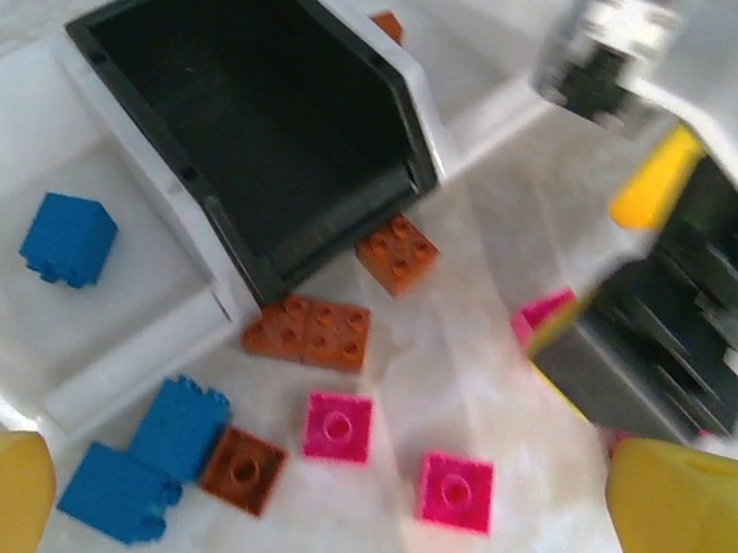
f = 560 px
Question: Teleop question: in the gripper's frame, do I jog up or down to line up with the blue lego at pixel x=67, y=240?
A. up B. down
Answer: B

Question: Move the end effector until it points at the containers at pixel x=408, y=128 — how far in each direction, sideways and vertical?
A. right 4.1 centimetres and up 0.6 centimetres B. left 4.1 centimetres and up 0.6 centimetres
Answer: A

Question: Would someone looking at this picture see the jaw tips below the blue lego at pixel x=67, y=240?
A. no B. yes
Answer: B

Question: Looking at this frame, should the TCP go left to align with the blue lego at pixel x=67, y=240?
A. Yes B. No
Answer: A

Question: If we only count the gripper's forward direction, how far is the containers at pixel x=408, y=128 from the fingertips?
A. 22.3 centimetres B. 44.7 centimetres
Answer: A

